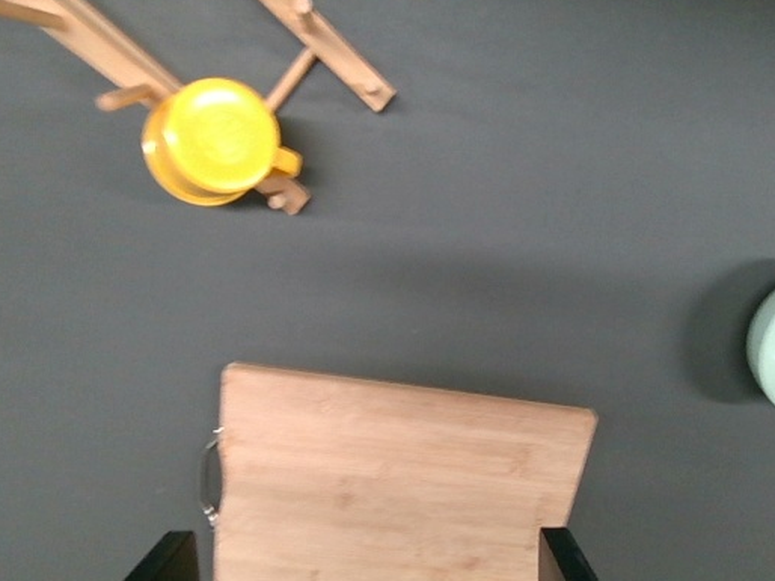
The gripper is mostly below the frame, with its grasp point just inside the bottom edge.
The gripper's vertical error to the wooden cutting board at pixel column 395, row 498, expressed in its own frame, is 11.6 centimetres down.
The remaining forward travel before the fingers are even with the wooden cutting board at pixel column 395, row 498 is 37.9 centimetres.
